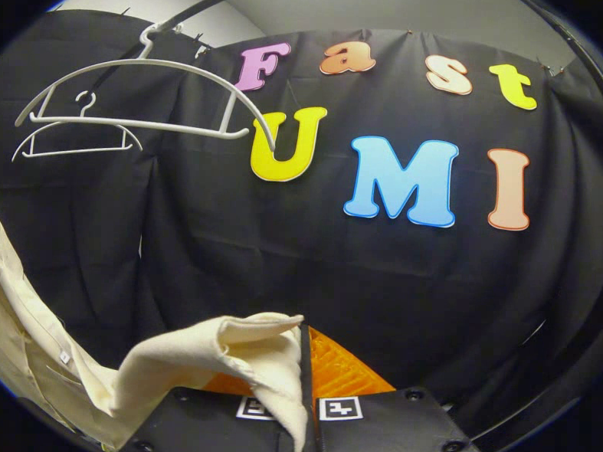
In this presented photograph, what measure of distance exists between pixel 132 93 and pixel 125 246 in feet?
2.820

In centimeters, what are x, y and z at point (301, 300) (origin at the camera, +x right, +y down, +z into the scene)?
(0.0, 28.2, 78.0)

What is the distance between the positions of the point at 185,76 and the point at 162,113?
0.279 metres

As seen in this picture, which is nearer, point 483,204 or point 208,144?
point 483,204

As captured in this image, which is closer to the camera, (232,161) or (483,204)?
(483,204)

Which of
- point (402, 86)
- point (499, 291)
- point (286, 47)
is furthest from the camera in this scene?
point (286, 47)

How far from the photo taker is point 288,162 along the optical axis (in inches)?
31.54

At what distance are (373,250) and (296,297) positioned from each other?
0.311 m

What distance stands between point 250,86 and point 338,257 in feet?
2.820

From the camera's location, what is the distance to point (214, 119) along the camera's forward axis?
0.922m

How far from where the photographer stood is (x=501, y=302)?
558mm

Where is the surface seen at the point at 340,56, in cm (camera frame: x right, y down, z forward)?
(15.6, -76.1, 73.6)

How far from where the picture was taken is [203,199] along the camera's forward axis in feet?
3.008

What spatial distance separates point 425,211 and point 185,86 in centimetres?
130.5

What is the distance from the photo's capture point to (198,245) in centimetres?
92.0

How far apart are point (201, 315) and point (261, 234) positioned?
0.495m

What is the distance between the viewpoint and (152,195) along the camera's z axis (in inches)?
39.65

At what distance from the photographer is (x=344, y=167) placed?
2.420 ft

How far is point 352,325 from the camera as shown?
2.374ft

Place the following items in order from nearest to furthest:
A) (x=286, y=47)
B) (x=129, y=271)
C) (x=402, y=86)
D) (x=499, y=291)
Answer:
(x=499, y=291), (x=402, y=86), (x=286, y=47), (x=129, y=271)

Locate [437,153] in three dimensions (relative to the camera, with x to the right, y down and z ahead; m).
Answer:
(0.419, -0.251, 0.636)

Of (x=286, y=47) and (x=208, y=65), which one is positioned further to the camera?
(x=208, y=65)

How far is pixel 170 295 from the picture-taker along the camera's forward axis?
3.119 ft
